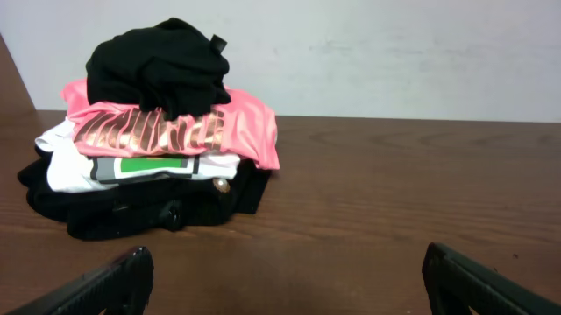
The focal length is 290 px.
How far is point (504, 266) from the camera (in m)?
0.29
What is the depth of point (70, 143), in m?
0.30
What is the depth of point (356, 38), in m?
0.54
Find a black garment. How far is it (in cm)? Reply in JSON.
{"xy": [156, 68], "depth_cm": 29.2}
